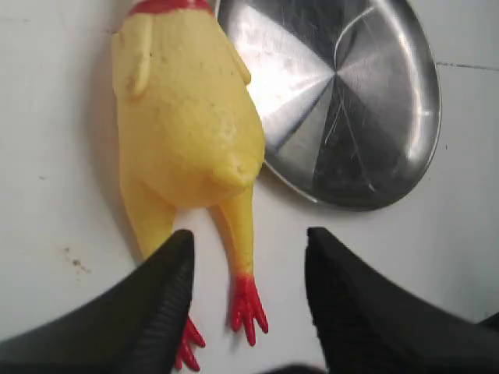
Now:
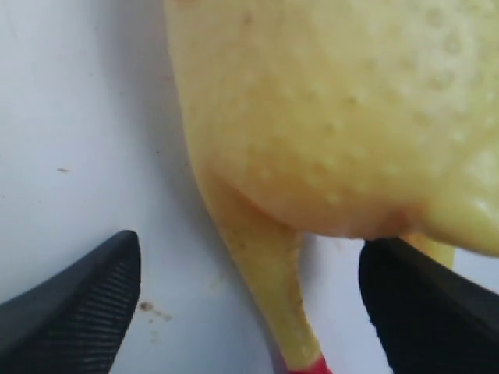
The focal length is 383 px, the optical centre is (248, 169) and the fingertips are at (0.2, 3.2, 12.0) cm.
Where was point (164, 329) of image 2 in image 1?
[86, 278]
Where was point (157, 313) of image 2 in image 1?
[82, 268]
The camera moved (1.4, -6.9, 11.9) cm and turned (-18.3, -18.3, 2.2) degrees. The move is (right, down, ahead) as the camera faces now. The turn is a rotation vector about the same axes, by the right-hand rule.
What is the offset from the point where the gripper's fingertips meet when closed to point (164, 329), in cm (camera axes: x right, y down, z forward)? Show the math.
In image 1: (86, 278)
Lens distortion: small
With the camera's turn undone = (86, 278) rotated by (18.3, 18.3, -2.2) degrees = (223, 152)
Parallax in y = 152 − 329 = -177 px
Pixels from centre = 152 − 169 = -17 px
Depth = (focal length × move down − pixels from centre × move ahead) ÷ parallax = (383 × (-6.9) − (-17) × 11.9) ÷ (-177) = (-2642.7 − (-202.3)) ÷ (-177) = -2440.4 ÷ (-177) = 13.8 cm
Right of the camera = (x − centre x) × depth ÷ focal length = (164 − 248) × 13.8 ÷ 383 = -3.0 cm
Down from the camera = (y − centre y) × depth ÷ focal length = (329 − 169) × 13.8 ÷ 383 = 5.8 cm
From the fingertips = (right, down, depth) − fingertips = (-3.0, 5.8, 13.8) − (0.2, 3.2, 12.0) = (-3.2, 2.6, 1.8) cm
If I closed now, would that point be between the fingertips? no
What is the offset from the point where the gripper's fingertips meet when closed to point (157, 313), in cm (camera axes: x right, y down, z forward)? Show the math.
In image 1: (82, 268)
Lens distortion: small
With the camera's turn undone = (82, 268) rotated by (18.3, 18.3, -2.2) degrees = (218, 143)
Parallax in y = 143 − 313 = -170 px
Pixels from centre = 143 − 169 = -26 px
Depth = (focal length × move down − pixels from centre × move ahead) ÷ parallax = (383 × (-6.9) − (-26) × 11.9) ÷ (-170) = (-2642.7 − (-309.4)) ÷ (-170) = -2333.3 ÷ (-170) = 13.7 cm
Right of the camera = (x − centre x) × depth ÷ focal length = (157 − 248) × 13.7 ÷ 383 = -3.3 cm
Down from the camera = (y − centre y) × depth ÷ focal length = (313 − 169) × 13.7 ÷ 383 = 5.2 cm
From the fingertips = (right, down, depth) − fingertips = (-3.3, 5.2, 13.7) − (0.2, 3.2, 12.0) = (-3.5, 2.0, 1.7) cm
If I closed now, would that point be between the fingertips? no
